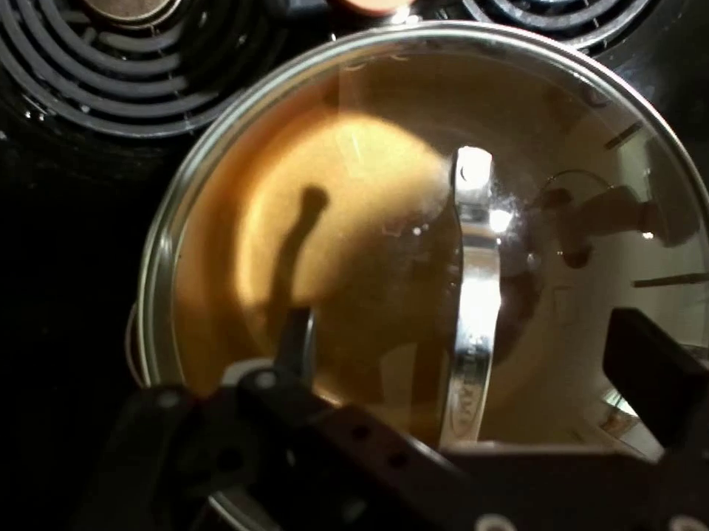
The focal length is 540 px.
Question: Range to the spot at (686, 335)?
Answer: The z-distance from the camera to the spot at (686, 335) is 8.7 in.

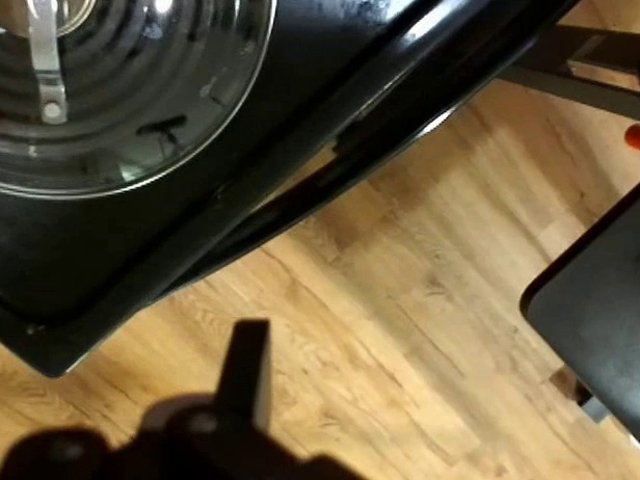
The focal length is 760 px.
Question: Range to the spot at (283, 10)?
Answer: The z-distance from the camera to the spot at (283, 10) is 17.3 in.

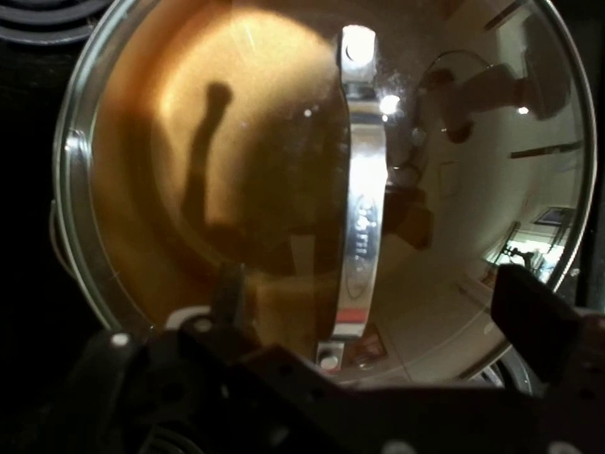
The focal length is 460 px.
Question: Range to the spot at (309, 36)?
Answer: The z-distance from the camera to the spot at (309, 36) is 11.0 in.

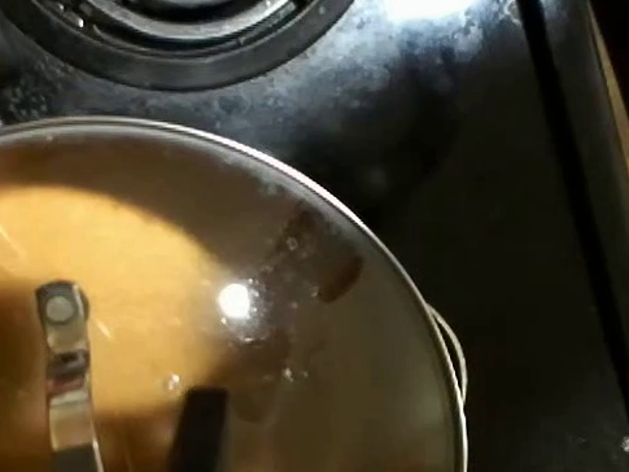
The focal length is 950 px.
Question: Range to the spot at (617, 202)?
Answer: The z-distance from the camera to the spot at (617, 202) is 17.0 in.

